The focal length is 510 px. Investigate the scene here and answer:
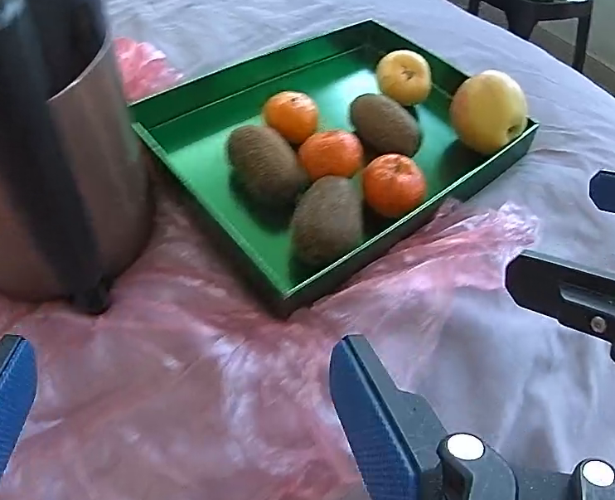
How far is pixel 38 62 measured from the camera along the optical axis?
141mm

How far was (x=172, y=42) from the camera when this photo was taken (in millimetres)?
503

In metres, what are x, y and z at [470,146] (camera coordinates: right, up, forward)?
(0.141, 0.083, 0.410)

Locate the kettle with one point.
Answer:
(9, 114)

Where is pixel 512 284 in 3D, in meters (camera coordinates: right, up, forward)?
(0.069, -0.012, 0.159)

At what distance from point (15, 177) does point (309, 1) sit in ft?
1.762

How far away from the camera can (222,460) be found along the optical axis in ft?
0.759

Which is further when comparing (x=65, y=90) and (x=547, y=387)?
(x=547, y=387)

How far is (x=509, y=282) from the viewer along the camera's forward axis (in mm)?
160

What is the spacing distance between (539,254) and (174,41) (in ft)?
1.550

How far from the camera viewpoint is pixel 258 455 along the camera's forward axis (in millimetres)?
233

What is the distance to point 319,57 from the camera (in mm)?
492

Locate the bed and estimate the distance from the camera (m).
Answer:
(259,0), 0.595 m

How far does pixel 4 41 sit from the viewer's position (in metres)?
0.121

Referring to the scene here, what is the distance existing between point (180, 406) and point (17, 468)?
94 millimetres

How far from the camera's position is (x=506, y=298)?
0.313 meters

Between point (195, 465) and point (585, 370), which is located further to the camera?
point (585, 370)

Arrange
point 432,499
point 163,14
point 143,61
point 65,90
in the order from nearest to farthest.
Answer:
1. point 432,499
2. point 65,90
3. point 143,61
4. point 163,14
